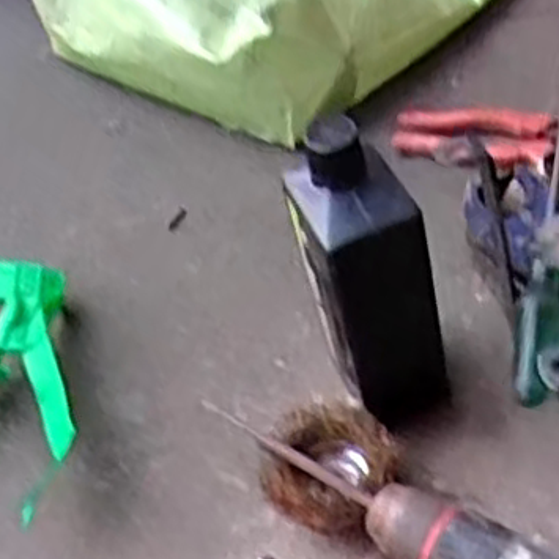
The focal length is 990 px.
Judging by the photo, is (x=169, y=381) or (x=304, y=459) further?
(x=169, y=381)

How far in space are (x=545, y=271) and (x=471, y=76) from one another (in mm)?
319

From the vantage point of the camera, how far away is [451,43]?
2.646 ft

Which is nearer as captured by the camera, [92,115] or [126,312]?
[126,312]

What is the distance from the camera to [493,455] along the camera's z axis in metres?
0.552

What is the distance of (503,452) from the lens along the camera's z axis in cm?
55.1

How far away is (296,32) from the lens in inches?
27.97

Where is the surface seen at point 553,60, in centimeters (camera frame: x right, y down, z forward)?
(22.2, -17.7, 79.1)

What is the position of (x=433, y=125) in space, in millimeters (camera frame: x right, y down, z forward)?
(116, -116, 735)

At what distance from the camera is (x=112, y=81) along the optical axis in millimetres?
839

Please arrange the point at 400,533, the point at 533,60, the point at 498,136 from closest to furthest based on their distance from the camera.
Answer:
1. the point at 400,533
2. the point at 498,136
3. the point at 533,60

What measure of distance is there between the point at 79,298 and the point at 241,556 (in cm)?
23.9

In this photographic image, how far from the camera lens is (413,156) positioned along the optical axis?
28.72 inches

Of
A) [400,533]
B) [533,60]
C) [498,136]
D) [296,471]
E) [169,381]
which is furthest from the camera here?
[533,60]

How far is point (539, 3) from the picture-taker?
2.695 feet

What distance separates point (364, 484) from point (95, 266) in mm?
285

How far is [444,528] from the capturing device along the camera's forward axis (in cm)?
47.8

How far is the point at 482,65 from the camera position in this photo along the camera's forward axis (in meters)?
0.800

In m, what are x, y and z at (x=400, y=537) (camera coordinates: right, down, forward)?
(0.061, 0.130, 0.493)

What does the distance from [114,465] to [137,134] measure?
12.04 inches

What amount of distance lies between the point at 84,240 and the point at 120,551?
0.857ft

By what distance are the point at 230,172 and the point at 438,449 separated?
298mm

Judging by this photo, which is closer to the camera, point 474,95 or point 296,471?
point 296,471
